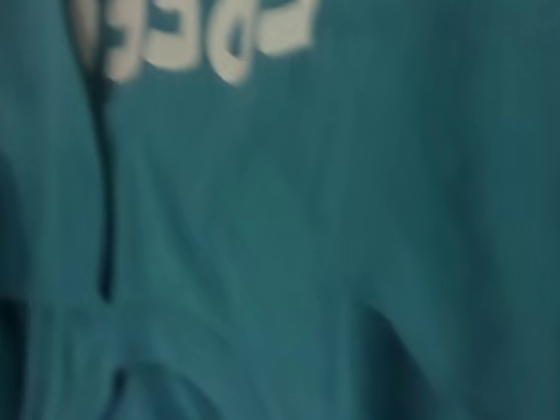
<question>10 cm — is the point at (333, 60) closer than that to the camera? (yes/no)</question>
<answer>no</answer>
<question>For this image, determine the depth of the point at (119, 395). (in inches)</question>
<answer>15.6 in</answer>
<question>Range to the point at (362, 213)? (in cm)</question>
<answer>26.3 cm</answer>
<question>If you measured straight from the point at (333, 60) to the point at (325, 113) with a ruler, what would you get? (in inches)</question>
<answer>0.6 in</answer>
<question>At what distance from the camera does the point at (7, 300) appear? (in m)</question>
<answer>0.471 m</answer>
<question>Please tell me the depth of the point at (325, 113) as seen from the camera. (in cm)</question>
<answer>27.9 cm</answer>
